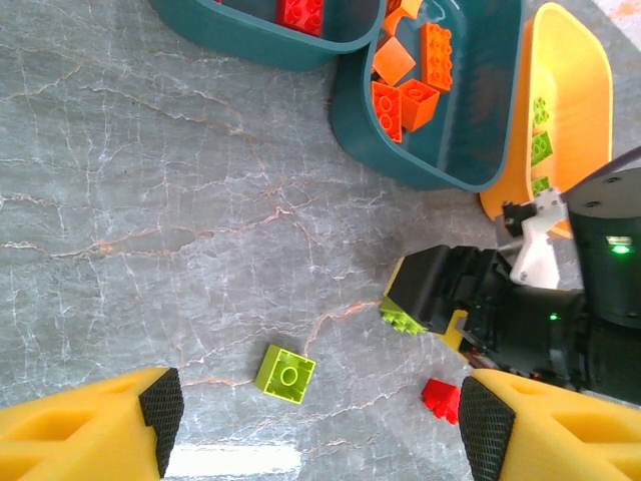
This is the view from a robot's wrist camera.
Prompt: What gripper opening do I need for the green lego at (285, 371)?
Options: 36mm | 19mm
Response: 36mm

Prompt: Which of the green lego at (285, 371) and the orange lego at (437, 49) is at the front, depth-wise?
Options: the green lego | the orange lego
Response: the green lego

